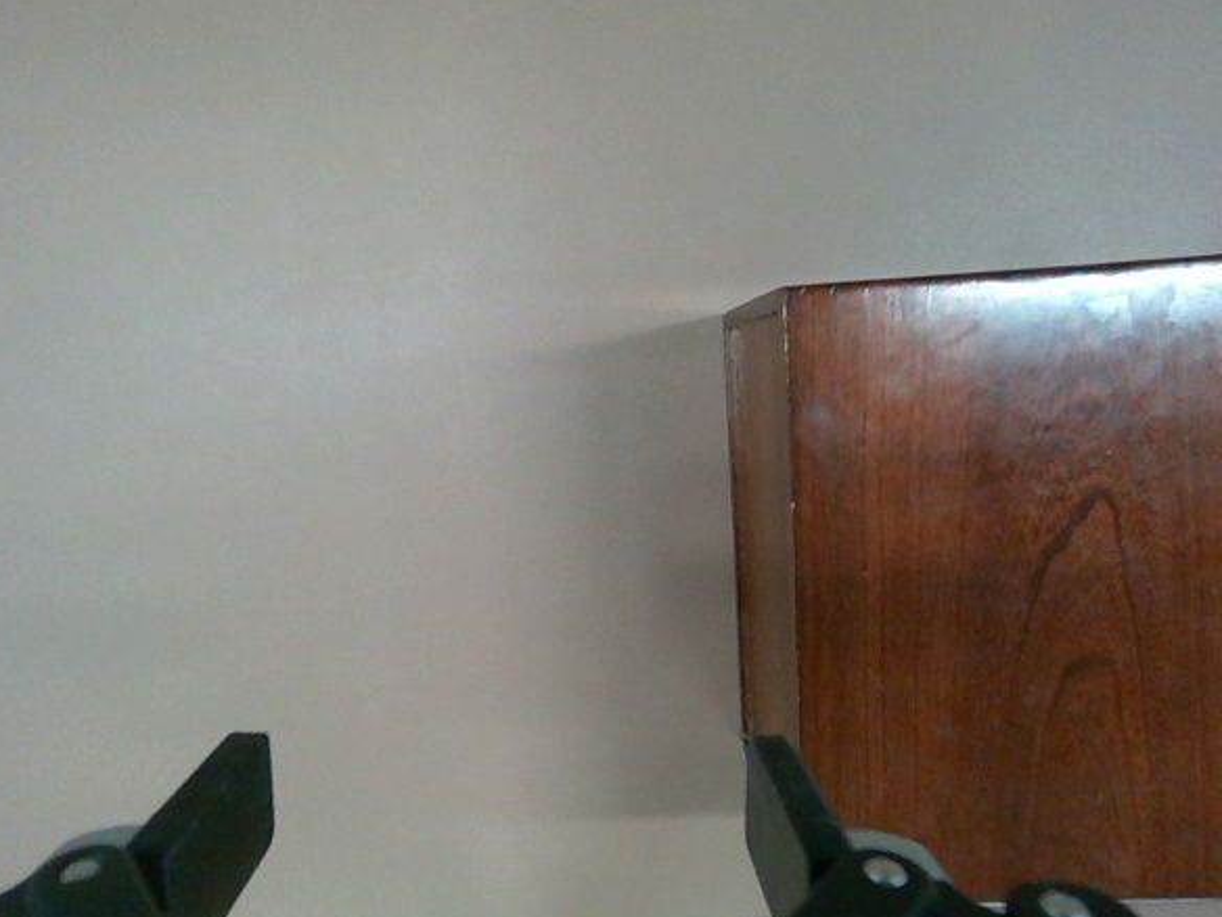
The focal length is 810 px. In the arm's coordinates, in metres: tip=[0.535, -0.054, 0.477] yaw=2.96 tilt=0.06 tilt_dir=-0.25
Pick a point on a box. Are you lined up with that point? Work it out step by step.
Box: pixel (1013, 591)
Where the gripper would land: (584, 499)
Error right in the picture ≈ 0.231 m
Error up in the picture ≈ -0.027 m
Picture right, in the arm's axes = (cos(yaw), sin(yaw)) = (cos(2.96), sin(2.96)) = (-0.984, 0.181)
Picture up, in the arm's axes = (-sin(yaw), cos(yaw)) = (-0.181, -0.984)
Move = error right * picture right + error up * picture up = 0.231 * (-0.984, 0.181) + (-0.027) * (-0.181, -0.984) = (-0.222, 0.068) m
New position = tip + move = (0.535, -0.054) + (-0.222, 0.068) = (0.313, 0.014) m
Distance to move = sqrt((-0.222)^2 + 0.068^2) = 0.232 m
Lined up (within 0.02 m)? 0.232 >= 0.02, so no
